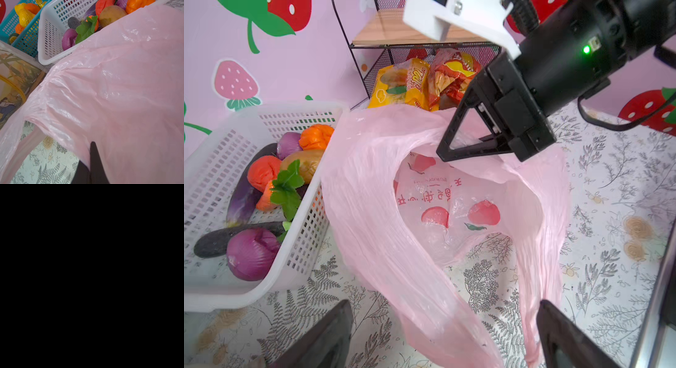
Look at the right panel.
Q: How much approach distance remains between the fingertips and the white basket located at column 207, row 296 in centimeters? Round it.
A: About 10 centimetres
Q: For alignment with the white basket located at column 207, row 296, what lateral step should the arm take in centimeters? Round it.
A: Left by 27 centimetres
